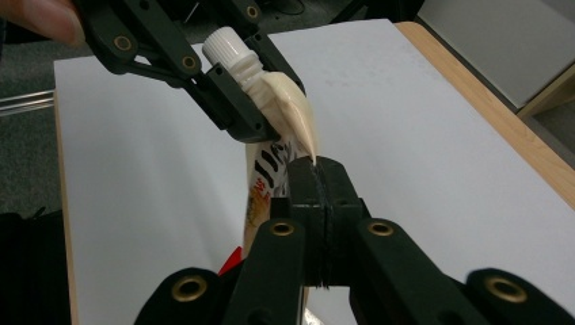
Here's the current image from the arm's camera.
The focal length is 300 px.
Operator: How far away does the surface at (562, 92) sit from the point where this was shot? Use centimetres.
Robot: About 125.7 centimetres from the camera.
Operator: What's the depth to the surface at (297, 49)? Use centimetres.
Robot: Around 43.3 centimetres.
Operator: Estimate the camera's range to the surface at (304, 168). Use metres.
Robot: Depth: 0.096 metres.
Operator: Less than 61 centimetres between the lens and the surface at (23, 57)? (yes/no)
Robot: no
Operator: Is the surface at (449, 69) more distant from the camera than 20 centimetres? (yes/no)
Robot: yes
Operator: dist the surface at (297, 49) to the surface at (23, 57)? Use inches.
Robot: Roughly 54.0 inches.
